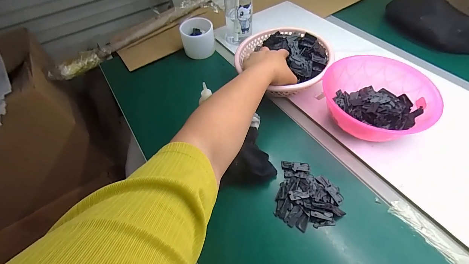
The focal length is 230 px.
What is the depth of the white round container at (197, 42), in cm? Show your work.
Endpoints: (197, 16), (197, 59)
Real span ≈ 11.7 cm
Span in pixels = 59 − 16 = 43 px
Depth = focal length × real span / span in pixels = 230 × 11.7 / 43 = 62.6 cm
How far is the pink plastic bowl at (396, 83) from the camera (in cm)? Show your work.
Endpoints: (325, 97), (442, 97)
Real span ≈ 23.1 cm
Span in pixels = 442 − 325 = 117 px
Depth = focal length × real span / span in pixels = 230 × 23.1 / 117 = 45.4 cm
